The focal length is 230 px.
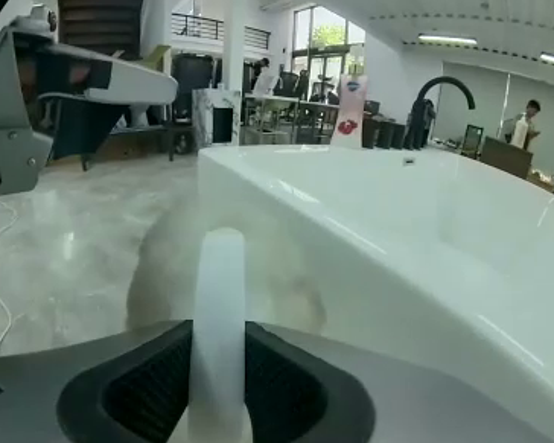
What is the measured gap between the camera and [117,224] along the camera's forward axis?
108.0cm

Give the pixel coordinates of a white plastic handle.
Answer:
[221,300]

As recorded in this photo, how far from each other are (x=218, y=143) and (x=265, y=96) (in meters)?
1.16

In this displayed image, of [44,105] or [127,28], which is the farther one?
[127,28]

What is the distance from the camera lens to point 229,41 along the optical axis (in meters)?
2.64

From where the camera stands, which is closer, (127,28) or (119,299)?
(119,299)

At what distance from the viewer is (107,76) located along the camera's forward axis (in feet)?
0.39

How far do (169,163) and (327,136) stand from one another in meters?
3.54

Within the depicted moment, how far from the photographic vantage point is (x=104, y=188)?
4.854 ft

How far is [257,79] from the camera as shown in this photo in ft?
11.93

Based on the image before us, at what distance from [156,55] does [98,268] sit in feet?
9.09

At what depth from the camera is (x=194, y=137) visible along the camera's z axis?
282.1 cm

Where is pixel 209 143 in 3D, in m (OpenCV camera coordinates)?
(-0.802, -0.955, 2.626)

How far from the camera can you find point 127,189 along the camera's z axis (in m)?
1.50

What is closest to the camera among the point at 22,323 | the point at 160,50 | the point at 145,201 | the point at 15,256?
the point at 22,323

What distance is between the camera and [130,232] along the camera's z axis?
1.04 metres

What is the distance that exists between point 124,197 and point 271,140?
9.091ft

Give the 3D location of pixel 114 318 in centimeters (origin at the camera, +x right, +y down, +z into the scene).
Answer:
(-51.6, 33.5, 60.7)
